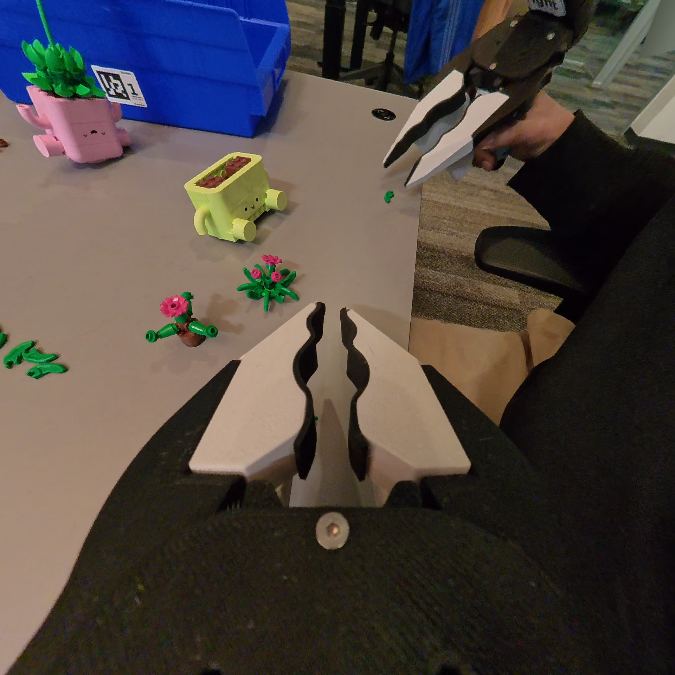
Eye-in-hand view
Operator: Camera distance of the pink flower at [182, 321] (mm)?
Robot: I'd estimate 176 millimeters.
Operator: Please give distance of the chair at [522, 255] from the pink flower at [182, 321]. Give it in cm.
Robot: Approximately 33.5 centimeters.
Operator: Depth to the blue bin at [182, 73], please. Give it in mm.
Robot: I'd say 276 millimeters.
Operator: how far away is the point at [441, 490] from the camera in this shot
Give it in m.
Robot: 0.060 meters.
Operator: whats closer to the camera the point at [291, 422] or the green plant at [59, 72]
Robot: That's the point at [291, 422].
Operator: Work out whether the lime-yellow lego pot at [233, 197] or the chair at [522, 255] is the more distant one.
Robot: The chair.
